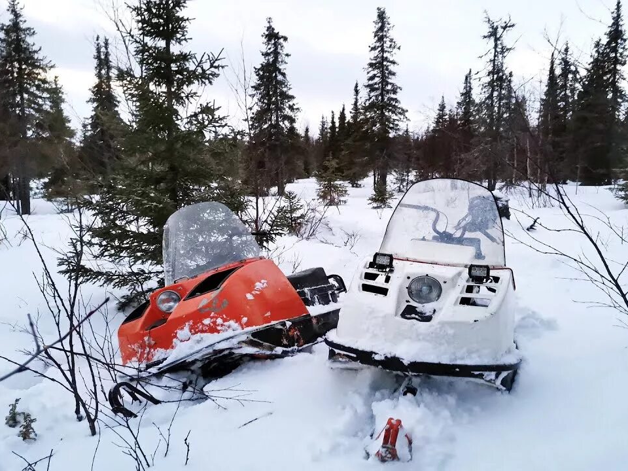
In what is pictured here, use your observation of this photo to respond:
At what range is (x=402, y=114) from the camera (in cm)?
2649

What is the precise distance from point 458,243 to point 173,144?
4765mm

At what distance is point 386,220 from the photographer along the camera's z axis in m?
15.4

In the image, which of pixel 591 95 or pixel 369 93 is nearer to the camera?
pixel 591 95

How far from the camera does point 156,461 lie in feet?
8.55

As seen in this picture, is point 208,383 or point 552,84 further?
point 552,84

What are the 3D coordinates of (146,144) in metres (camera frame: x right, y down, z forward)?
(-2.51, -1.38, 6.33)

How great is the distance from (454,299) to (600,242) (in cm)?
692

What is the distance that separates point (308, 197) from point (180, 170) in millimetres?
16897

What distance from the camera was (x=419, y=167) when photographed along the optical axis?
21044 millimetres

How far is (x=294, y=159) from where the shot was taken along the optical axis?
26386 millimetres

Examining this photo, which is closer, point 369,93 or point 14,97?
point 14,97

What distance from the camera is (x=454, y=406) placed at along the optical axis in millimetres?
2780

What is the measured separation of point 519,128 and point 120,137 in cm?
579

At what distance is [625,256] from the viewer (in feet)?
21.6

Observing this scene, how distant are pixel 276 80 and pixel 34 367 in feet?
73.1

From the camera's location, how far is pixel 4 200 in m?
23.8

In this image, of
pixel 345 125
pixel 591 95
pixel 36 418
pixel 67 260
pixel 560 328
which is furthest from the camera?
pixel 345 125

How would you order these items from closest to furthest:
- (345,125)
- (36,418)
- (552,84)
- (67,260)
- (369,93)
(36,418) → (67,260) → (552,84) → (369,93) → (345,125)

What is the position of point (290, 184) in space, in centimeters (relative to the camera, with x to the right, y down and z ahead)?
(-175, -384, 3099)

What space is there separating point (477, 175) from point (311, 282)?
1866cm

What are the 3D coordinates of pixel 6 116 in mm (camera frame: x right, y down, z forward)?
(-14235, -5517, 19995)

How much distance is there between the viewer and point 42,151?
20.3m
